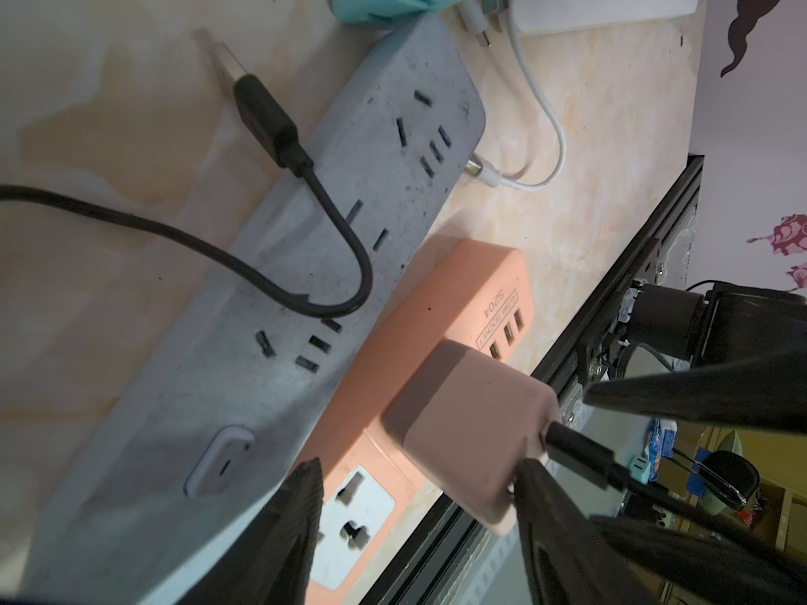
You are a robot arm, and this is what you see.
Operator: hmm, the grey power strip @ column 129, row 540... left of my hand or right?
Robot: left
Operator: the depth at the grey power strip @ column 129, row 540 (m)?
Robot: I'd estimate 0.077 m.
